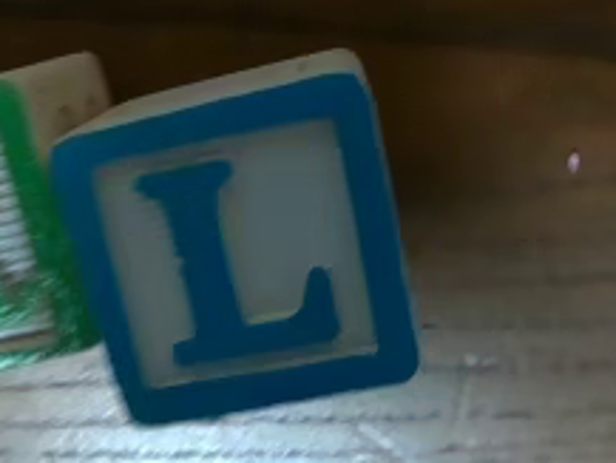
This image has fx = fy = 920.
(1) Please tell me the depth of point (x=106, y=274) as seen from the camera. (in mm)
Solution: About 86mm.
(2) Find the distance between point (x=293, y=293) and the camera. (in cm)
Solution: Roughly 8.7cm.
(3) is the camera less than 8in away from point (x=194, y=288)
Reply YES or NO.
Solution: YES
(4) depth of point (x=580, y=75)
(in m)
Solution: Depth: 0.111m.
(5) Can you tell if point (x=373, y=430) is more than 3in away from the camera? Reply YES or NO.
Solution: YES
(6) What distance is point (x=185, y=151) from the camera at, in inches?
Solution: Close to 3.3in.
